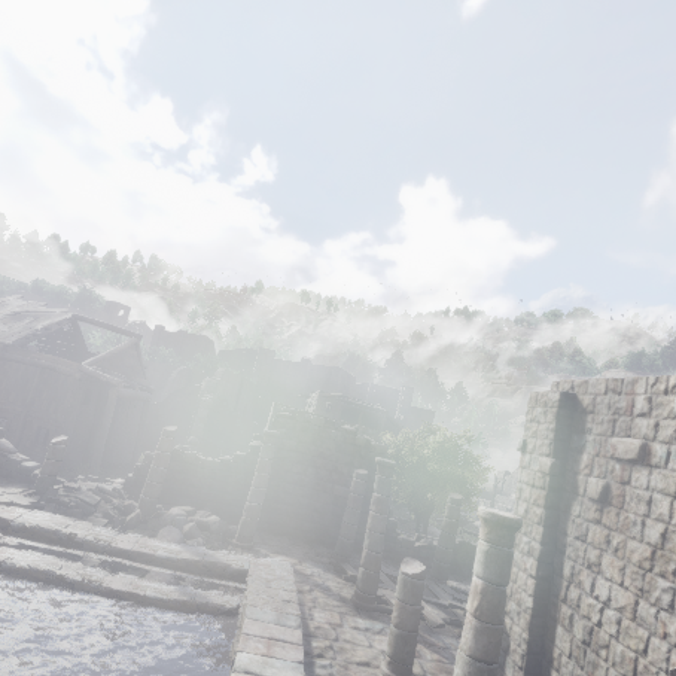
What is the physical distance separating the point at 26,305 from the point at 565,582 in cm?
3339

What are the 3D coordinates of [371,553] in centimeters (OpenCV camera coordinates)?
(91, 601, 1325)

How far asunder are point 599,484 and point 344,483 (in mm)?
11879

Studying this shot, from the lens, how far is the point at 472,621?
6.76 meters

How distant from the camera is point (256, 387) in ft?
195

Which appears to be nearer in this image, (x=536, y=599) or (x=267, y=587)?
(x=536, y=599)

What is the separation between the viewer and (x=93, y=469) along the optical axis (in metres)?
24.5

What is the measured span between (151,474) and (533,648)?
12095 mm

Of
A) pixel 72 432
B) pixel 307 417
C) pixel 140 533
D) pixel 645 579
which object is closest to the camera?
pixel 645 579

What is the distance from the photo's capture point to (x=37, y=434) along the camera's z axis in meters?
25.3

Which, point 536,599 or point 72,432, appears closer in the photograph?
point 536,599

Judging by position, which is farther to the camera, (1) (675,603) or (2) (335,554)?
(2) (335,554)

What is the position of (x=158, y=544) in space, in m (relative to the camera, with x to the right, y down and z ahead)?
(-5.17, 5.96, 13.59)

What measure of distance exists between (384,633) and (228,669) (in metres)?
4.37

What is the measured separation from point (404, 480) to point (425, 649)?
20.9 metres

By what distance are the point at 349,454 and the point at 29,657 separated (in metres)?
13.1

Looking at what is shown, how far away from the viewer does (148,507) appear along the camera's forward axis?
1572 centimetres

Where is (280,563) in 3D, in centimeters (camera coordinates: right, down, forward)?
(-173, 673, 1410)

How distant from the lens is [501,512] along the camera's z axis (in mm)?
7051

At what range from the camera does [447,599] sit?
14970 millimetres

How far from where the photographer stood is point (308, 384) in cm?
6197

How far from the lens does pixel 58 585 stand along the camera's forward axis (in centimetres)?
1080

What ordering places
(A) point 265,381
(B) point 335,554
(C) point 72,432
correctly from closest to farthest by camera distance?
(B) point 335,554 → (C) point 72,432 → (A) point 265,381
